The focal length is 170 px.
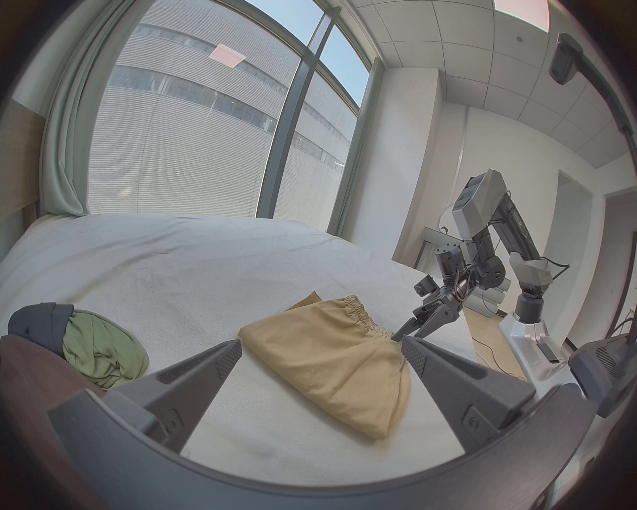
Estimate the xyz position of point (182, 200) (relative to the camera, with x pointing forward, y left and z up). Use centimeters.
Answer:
(93.5, 91.1, 36.5)

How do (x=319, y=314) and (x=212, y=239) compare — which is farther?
(x=212, y=239)

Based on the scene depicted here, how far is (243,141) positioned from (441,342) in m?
1.616

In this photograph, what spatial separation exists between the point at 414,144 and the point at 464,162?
104.4 centimetres

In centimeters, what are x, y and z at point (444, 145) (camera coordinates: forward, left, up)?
(193.3, -187.7, 163.3)

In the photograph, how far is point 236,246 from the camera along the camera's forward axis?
0.617 metres

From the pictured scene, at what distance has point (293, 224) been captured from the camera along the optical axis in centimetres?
143.7

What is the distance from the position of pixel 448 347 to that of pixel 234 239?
84.2cm

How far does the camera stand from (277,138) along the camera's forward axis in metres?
1.275

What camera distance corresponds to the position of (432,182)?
6.957 feet

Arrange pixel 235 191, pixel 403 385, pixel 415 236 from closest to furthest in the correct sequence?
1. pixel 403 385
2. pixel 235 191
3. pixel 415 236

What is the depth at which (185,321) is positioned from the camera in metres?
0.235

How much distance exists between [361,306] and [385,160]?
2058 millimetres

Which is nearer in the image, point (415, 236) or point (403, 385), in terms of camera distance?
point (403, 385)

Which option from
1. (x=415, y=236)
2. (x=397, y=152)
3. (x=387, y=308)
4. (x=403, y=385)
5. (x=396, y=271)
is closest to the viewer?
(x=403, y=385)

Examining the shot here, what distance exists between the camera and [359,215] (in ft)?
6.860

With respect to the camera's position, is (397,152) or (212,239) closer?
(212,239)

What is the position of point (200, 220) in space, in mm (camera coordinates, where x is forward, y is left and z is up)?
(831, 654, 192)

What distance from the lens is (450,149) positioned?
6.229 ft

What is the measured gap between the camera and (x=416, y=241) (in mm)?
2334

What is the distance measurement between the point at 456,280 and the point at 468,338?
335mm

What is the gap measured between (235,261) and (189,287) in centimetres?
19.5

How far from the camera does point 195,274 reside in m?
0.366
